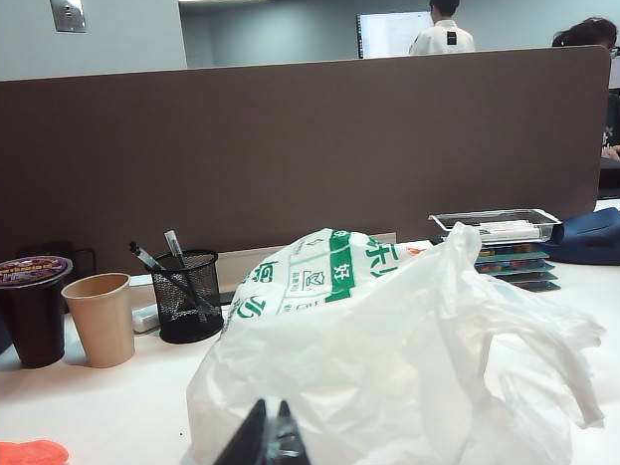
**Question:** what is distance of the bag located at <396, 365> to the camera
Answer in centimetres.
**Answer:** The z-distance from the camera to the bag located at <396, 365> is 33 centimetres.

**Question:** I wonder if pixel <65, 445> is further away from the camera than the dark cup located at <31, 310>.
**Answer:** no

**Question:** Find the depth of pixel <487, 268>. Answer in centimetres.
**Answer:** Looking through the camera, pixel <487, 268> is about 65 centimetres away.

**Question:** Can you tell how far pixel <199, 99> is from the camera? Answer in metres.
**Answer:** The distance from the camera to pixel <199, 99> is 0.71 metres.

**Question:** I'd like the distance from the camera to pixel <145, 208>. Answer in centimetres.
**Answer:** The camera is separated from pixel <145, 208> by 74 centimetres.

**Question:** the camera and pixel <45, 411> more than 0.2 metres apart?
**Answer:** yes

